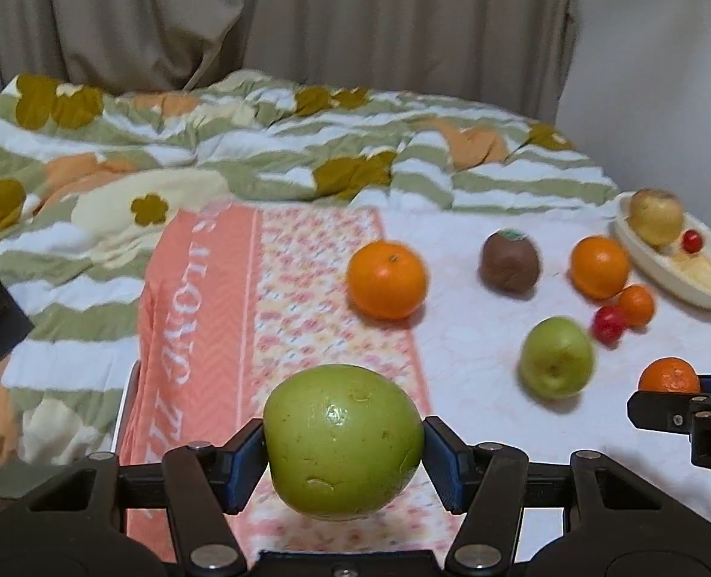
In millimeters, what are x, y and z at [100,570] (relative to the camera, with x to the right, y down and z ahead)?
(-38, 41, 48)

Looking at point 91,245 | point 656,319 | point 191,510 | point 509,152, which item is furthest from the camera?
point 509,152

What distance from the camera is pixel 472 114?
1.237 m

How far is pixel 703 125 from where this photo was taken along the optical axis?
80.9 cm

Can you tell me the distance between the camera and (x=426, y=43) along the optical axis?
135.5cm

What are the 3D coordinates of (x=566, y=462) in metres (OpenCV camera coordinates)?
(0.132, 0.105, 0.241)

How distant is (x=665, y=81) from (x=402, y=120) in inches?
29.71

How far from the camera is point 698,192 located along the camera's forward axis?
865 mm

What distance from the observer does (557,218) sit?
0.469 meters

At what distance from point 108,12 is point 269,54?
1.782 ft

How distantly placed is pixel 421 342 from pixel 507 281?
94mm

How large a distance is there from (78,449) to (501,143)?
3.512 ft

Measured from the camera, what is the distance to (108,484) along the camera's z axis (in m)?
0.078

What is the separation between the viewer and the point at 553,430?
0.849ft

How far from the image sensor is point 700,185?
854 millimetres

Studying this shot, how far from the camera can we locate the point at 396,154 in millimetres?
924

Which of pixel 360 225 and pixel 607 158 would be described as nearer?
pixel 360 225

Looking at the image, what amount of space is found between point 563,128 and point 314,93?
2.865ft

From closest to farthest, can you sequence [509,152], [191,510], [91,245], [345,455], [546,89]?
[191,510], [345,455], [91,245], [509,152], [546,89]

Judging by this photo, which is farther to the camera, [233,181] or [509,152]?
[509,152]

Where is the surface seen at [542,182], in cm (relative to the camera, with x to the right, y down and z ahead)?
(42.8, -25.1, 95.0)

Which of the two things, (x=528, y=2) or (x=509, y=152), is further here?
(x=528, y=2)

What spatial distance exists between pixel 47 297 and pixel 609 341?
2.355 feet
